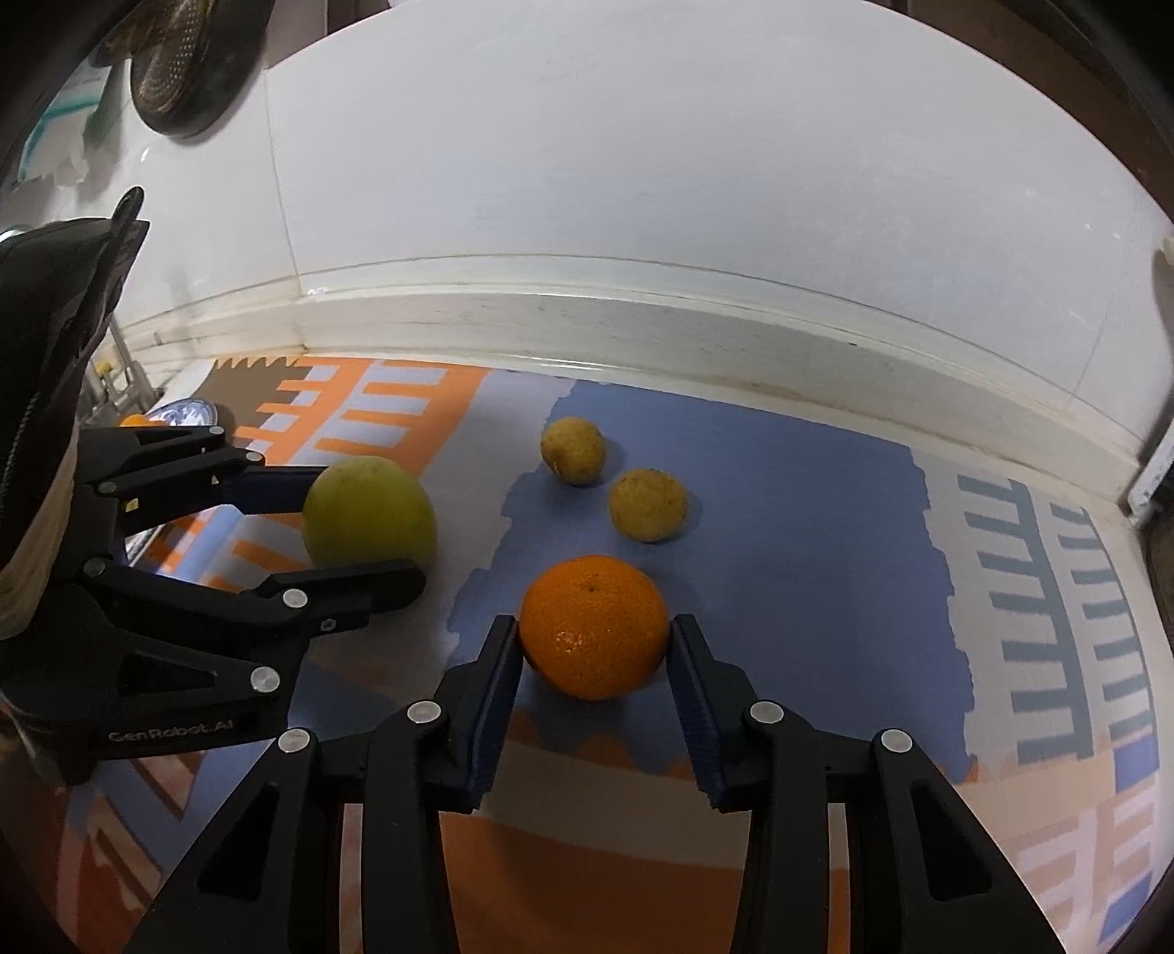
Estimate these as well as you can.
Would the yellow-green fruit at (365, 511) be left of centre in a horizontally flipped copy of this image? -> no
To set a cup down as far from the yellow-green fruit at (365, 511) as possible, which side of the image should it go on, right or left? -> right
